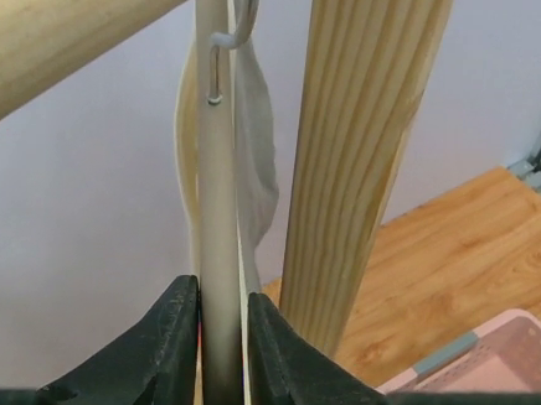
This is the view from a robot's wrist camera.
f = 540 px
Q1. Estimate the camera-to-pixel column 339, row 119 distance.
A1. 9.1 inches

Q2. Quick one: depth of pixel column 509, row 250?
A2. 28.9 inches

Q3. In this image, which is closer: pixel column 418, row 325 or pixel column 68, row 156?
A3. Pixel column 68, row 156

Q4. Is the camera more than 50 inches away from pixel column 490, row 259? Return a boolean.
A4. False

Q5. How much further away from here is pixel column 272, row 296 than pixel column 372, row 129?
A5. 18.3 inches

